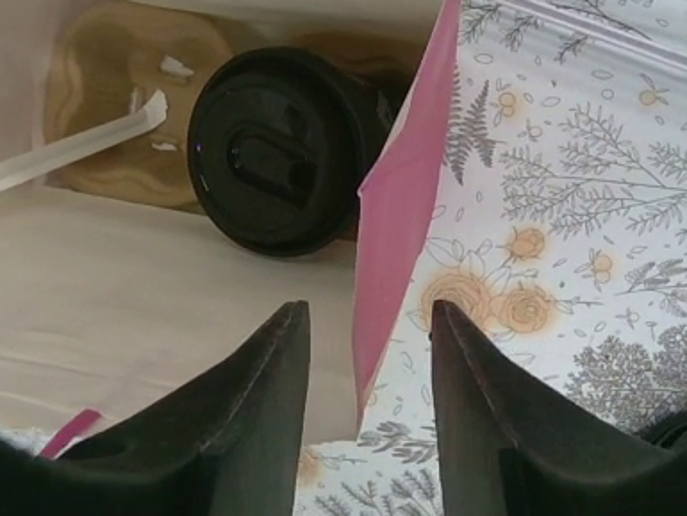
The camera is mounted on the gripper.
Sideways, where's the bag at pixel [43, 304] compared to the fingertips?

left: 108 millimeters

How much more must the gripper move forward for its fingers to be level with the bag at pixel [43, 304]?

around 47 millimeters

